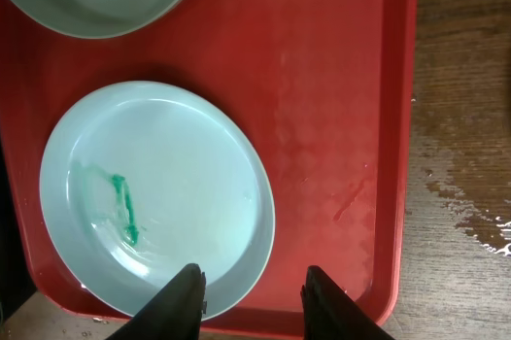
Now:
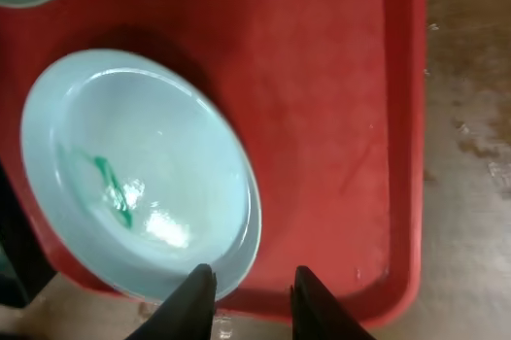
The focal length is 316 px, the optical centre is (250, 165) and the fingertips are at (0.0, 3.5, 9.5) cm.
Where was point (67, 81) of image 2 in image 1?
[105, 104]
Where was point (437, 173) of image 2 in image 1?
[411, 207]
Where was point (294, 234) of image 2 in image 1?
[294, 256]
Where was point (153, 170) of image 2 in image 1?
[166, 192]
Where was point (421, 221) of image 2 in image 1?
[400, 244]
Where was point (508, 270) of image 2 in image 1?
[461, 290]
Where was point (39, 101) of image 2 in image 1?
[71, 120]
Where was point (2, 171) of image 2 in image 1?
[6, 183]
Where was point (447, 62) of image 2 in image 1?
[420, 125]
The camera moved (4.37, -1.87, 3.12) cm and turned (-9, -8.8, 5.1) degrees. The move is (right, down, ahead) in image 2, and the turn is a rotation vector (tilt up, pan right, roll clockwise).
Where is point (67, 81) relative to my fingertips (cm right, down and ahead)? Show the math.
In image 1: (105, 104)
Lens distortion: small
Without the rotation = (105, 104) rotated by (9, 8.8, -5.1) degrees = (149, 67)
Disparity in x = 149 − 67 = 82 px
Pixels from centre = 149 − 250 = -101 px
Depth = (focal length × move right − pixels from centre × move ahead) ÷ disparity = (316 × 4.37 − (-101) × 3.12) ÷ 82 = (1380.92 − (-315.12)) ÷ 82 = 1696.04 ÷ 82 = 20.7 cm
Right of the camera = (x − centre x) × depth ÷ focal length = (67 − 250) × 20.7 ÷ 316 = -12.0 cm
Down from the camera = (y − centre y) × depth ÷ focal length = (81 − 165) × 20.7 ÷ 316 = -5.5 cm
Offset = (right, down, depth) − fingertips = (-12.0, -5.5, 20.7) − (0.0, 3.5, 9.5) = (-12.0, -9.0, 11.2) cm
Between the fingers? no
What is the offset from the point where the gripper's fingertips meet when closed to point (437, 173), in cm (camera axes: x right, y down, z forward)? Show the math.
In image 1: (411, 207)
Lens distortion: small
Without the rotation = (411, 207) rotated by (9, 8.8, -5.1) degrees = (478, 141)
Disparity in x = 478 − 437 = 41 px
Pixels from centre = 478 − 250 = 228 px
Depth = (focal length × move right − pixels from centre × move ahead) ÷ disparity = (316 × 4.37 − 228 × 3.12) ÷ 41 = (1380.92 − 711.36) ÷ 41 = 669.56 ÷ 41 = 16.3 cm
Right of the camera = (x − centre x) × depth ÷ focal length = (437 − 250) × 16.3 ÷ 316 = 9.6 cm
Down from the camera = (y − centre y) × depth ÷ focal length = (173 − 165) × 16.3 ÷ 316 = 0.4 cm
Offset = (right, down, depth) − fingertips = (9.6, 0.4, 16.3) − (0.0, 3.5, 9.5) = (9.6, -3.1, 6.8) cm
Between the fingers? no
